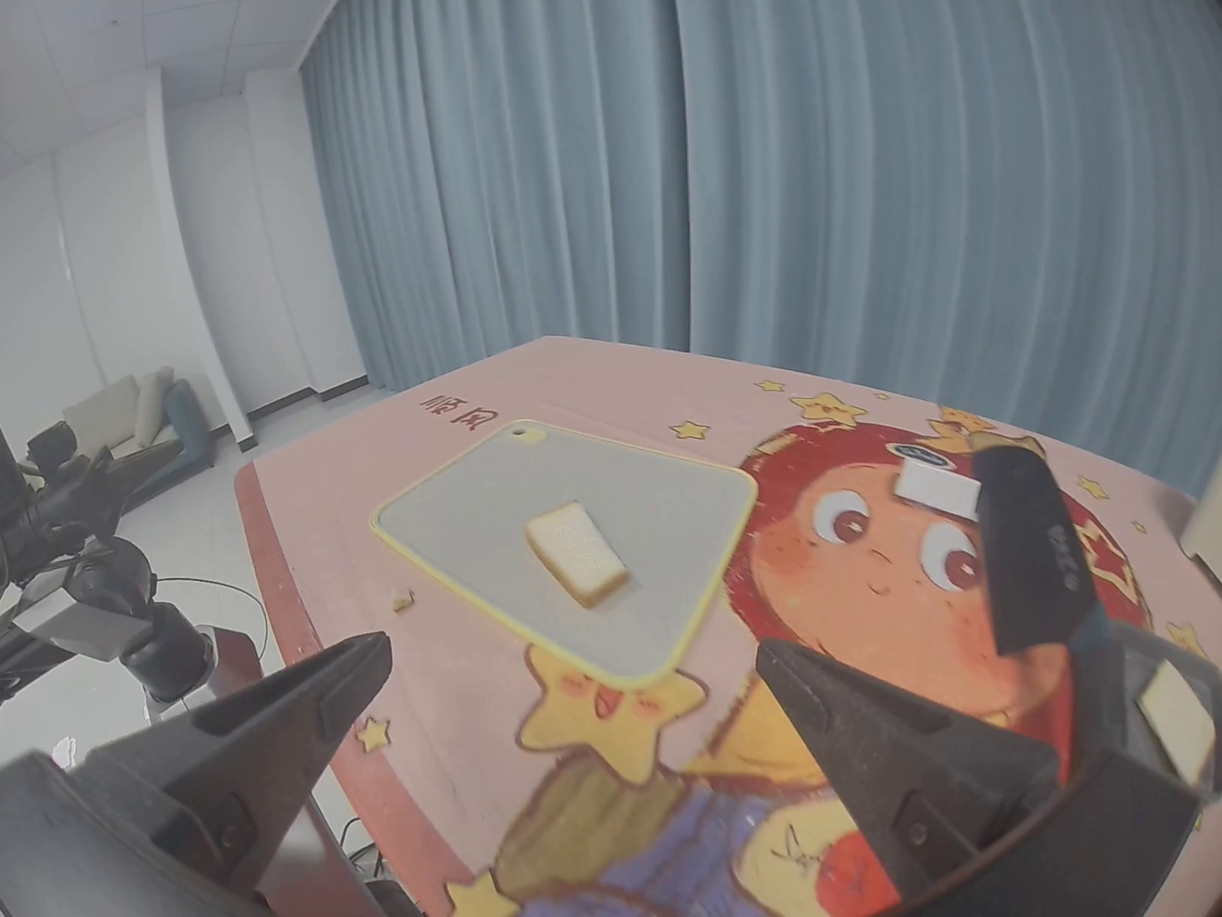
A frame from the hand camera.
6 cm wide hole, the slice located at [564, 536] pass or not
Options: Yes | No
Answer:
Yes
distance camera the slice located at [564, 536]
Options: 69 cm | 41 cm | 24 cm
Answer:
24 cm
